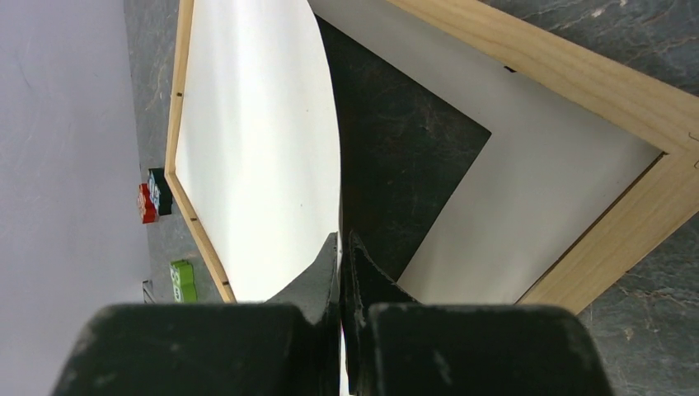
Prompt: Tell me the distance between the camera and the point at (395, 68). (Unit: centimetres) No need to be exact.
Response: 19

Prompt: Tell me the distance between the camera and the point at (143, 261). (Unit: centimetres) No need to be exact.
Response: 77

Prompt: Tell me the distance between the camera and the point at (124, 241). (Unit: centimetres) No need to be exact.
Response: 74

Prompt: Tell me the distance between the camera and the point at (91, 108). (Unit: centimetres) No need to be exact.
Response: 67

